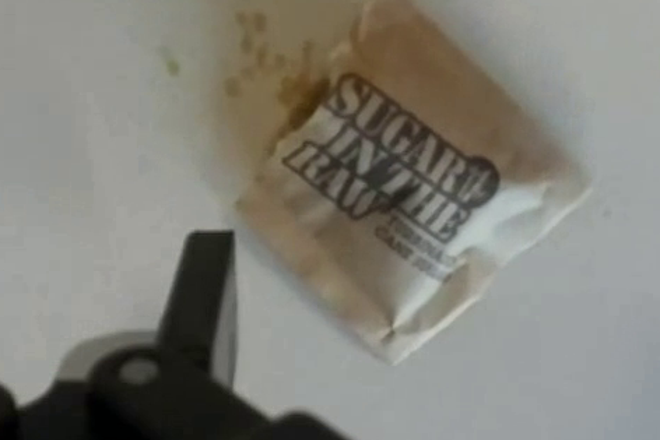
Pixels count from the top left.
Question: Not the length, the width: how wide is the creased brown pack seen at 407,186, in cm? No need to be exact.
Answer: 5 cm.

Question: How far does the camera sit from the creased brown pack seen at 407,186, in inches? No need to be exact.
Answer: 7 in.

